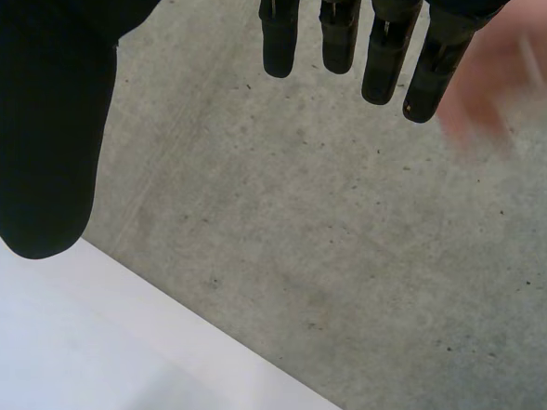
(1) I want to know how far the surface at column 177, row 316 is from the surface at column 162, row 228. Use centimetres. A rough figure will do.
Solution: 17 centimetres
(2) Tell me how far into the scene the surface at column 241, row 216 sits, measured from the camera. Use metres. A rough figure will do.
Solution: 0.69 metres
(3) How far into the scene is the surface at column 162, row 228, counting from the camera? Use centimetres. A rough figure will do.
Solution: 71 centimetres
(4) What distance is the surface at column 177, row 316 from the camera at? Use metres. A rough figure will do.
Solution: 0.67 metres
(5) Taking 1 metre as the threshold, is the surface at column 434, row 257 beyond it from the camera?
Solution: no
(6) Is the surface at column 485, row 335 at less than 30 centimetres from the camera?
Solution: no
